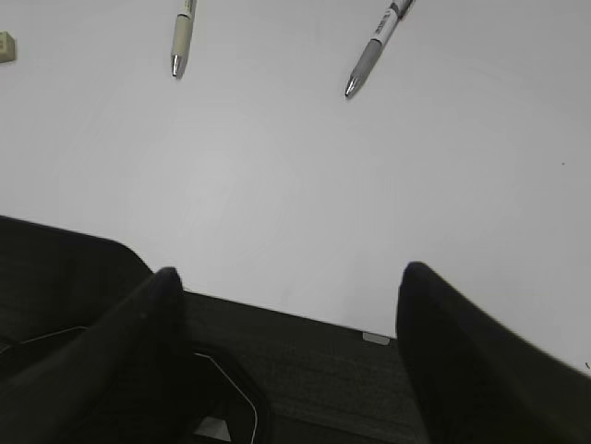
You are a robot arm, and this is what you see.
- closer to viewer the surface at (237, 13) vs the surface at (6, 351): The surface at (237, 13).
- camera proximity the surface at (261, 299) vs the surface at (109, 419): The surface at (109, 419).
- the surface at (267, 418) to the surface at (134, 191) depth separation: 57cm.
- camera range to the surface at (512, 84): 37cm.
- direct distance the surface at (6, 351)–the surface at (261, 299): 83cm.
